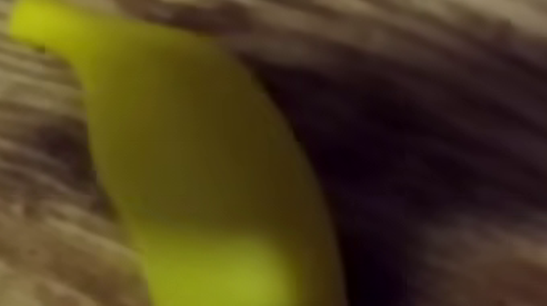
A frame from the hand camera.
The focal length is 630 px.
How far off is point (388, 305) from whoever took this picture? 14.2 cm
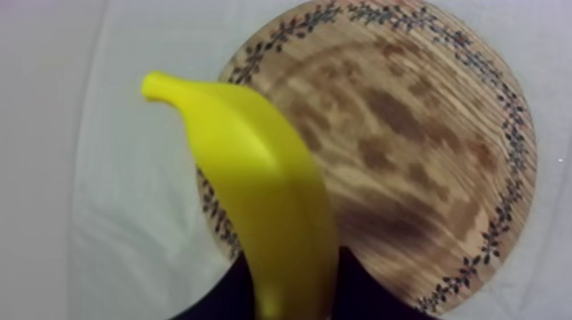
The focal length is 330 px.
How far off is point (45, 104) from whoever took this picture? 30.5 cm
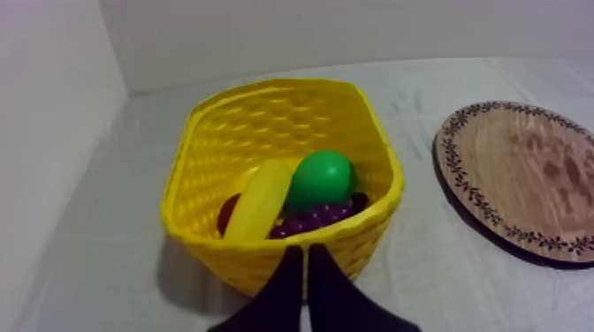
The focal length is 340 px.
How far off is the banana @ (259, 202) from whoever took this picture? 30.7 cm
